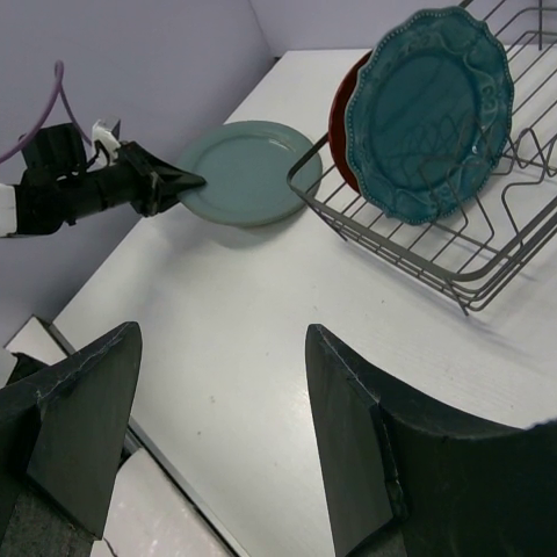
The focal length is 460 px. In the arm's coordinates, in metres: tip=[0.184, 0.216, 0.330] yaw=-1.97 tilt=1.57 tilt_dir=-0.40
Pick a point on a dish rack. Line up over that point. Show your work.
Dish rack: at (467, 255)
Where the gripper would land: (434, 523)
Offset right in the image ≈ 0.096 m
Offset up in the image ≈ 0.239 m
Image right, in the arm's axes = (cos(yaw), sin(yaw)) = (cos(-1.97), sin(-1.97)) = (-0.389, -0.921)
Image up, in the arm's axes = (-sin(yaw), cos(yaw)) = (0.921, -0.389)
Move = offset right × image right + offset up × image up = 0.096 × (-0.389, -0.921) + 0.239 × (0.921, -0.389) = (0.183, -0.181) m
New position = tip + move = (0.184, 0.216) + (0.183, -0.181) = (0.367, 0.035) m
Distance to move = √(0.183² + (-0.181)²) = 0.257 m
Lined up to begin with (within 0.02 m)? 0.257 ≥ 0.02, so no
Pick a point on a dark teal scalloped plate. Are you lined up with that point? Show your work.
Dark teal scalloped plate: at (428, 115)
Where the gripper would land: (434, 523)
Offset right in the image ≈ 0.108 m
Offset up in the image ≈ 0.339 m
Image right, in the arm's axes = (cos(yaw), sin(yaw)) = (cos(-1.97), sin(-1.97)) = (-0.389, -0.921)
Image up, in the arm's axes = (-sin(yaw), cos(yaw)) = (0.921, -0.389)
Move = offset right × image right + offset up × image up = 0.108 × (-0.389, -0.921) + 0.339 × (0.921, -0.389) = (0.270, -0.231) m
New position = tip + move = (0.184, 0.216) + (0.270, -0.231) = (0.454, -0.015) m
Distance to move = √(0.270² + (-0.231)²) = 0.355 m
Lined up (within 0.02 m)? 0.355 ≥ 0.02, so no
